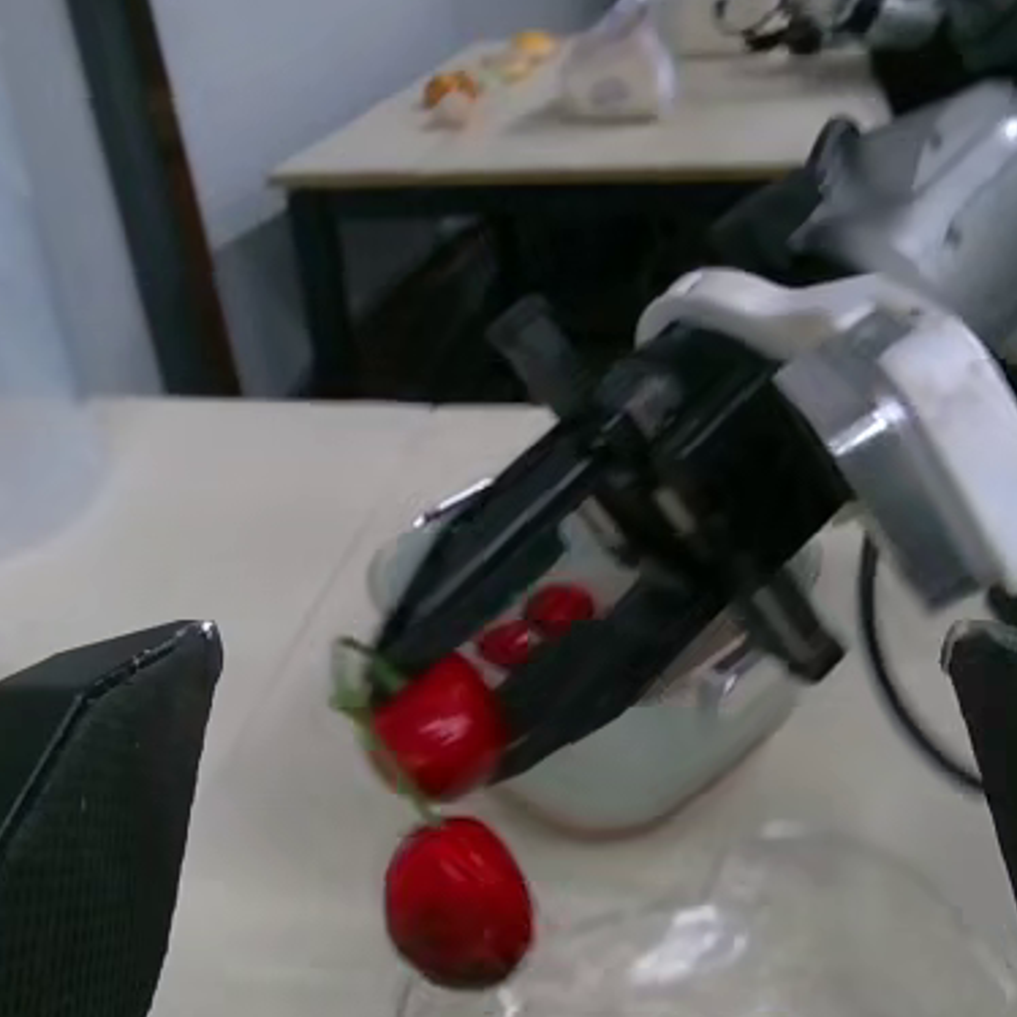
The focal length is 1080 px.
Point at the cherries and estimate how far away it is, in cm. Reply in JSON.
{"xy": [439, 724], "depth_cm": 19.6}
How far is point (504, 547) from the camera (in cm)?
20.0
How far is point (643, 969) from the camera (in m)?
0.34
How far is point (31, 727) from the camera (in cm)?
7.1
